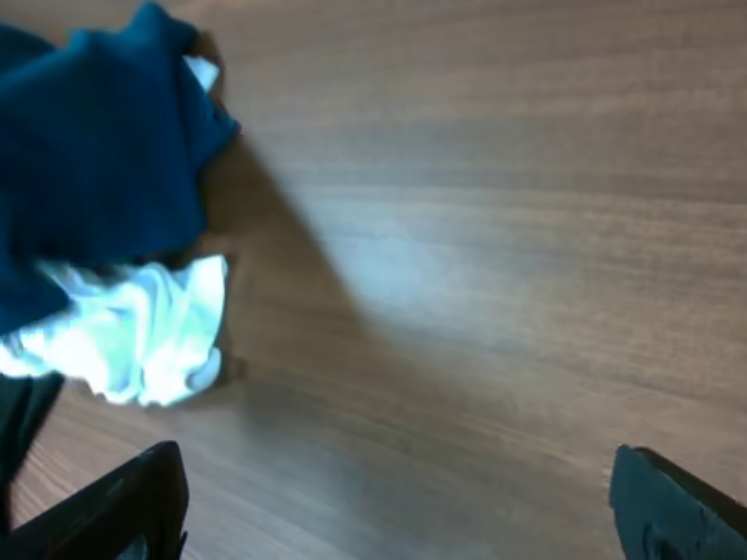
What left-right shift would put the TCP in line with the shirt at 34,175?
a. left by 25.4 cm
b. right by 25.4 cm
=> a.
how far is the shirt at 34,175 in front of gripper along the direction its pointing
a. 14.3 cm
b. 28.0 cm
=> b.
